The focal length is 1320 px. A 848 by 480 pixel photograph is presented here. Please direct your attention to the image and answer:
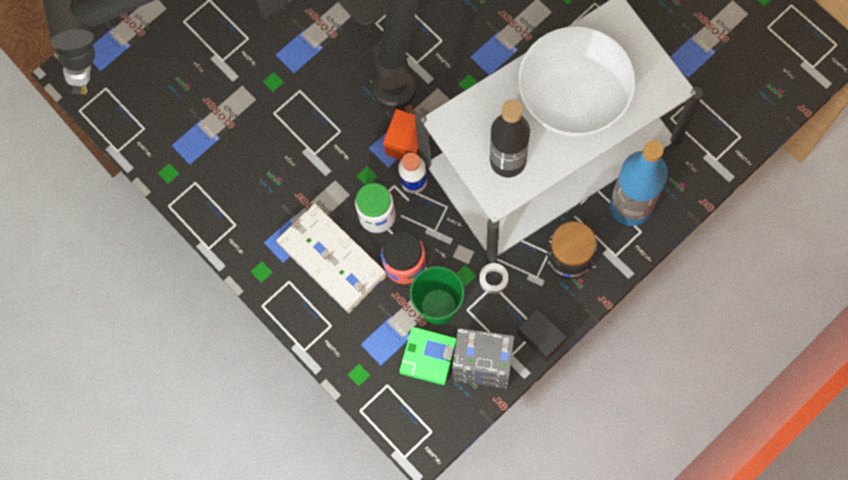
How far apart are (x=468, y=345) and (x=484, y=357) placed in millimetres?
33

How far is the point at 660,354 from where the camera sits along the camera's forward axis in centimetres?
287.4

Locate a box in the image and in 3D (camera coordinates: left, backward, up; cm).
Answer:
(331, 258), at (16.1, -229.3, -3.2)

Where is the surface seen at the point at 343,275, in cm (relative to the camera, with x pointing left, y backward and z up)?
(14.0, -228.4, -6.2)

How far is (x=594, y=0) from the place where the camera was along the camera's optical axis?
8.011ft

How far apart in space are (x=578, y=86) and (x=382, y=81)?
0.35 m

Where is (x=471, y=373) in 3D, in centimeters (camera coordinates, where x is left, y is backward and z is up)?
(-7.8, -215.9, -21.9)

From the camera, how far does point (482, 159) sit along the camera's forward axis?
6.956ft

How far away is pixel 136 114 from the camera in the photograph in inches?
95.11

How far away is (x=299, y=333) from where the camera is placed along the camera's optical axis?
2296 mm

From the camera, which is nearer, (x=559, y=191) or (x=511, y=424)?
(x=559, y=191)

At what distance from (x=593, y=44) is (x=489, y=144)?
0.23m

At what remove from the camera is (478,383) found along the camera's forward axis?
2248 millimetres

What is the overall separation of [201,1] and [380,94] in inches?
15.73

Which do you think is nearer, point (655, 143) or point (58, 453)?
point (655, 143)

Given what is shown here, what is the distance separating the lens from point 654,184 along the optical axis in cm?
213.0

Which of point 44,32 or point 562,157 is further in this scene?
point 44,32

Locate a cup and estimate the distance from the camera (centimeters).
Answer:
[437,294], 230.1 centimeters

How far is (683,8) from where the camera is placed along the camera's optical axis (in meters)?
2.43
